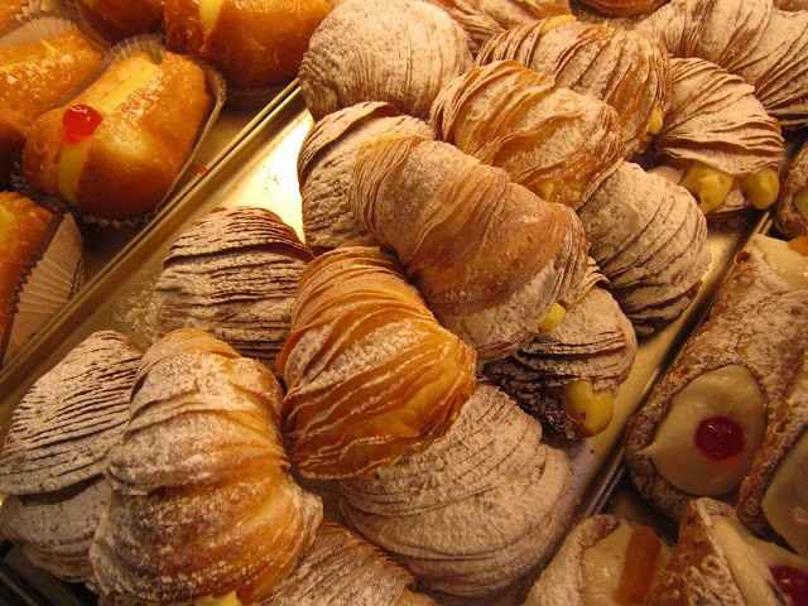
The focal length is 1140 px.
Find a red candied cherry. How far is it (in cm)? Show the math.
Position in the image: (720, 438)
Edge pixels: (696, 432), (742, 443)
Span in pixels = sqrt((742 - 696)^2 + (443 - 432)^2) = 47 px
Real span ≈ 1.9 cm
Depth = focal length * real span / span in pixels = 1140 * 1.9 / 47 = 46.1 cm
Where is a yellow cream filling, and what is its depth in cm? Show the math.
Position in the image: (104, 106)
Edge pixels: (59, 193), (139, 54)
Span in pixels = sqrt((139 - 59)^2 + (193 - 54)^2) = 160 px
Real span ≈ 7.8 cm
Depth = focal length * real span / span in pixels = 1140 * 7.8 / 160 = 55.6 cm
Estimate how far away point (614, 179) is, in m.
0.48
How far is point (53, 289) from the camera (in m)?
0.54
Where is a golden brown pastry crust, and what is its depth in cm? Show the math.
Position in the image: (490, 241)
Edge pixels: (361, 153), (551, 304)
Span in pixels = sqrt((551 - 361)^2 + (304 - 153)^2) = 243 px
Real span ≈ 8.9 cm
Depth = focal length * real span / span in pixels = 1140 * 8.9 / 243 = 41.8 cm
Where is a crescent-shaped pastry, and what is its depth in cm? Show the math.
Position in the image: (366, 366)
Edge pixels: (366, 248), (366, 472)
Span in pixels = 472 - 248 = 224 px
Real span ≈ 7.8 cm
Depth = focal length * real span / span in pixels = 1140 * 7.8 / 224 = 39.7 cm
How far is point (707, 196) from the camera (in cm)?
51.7
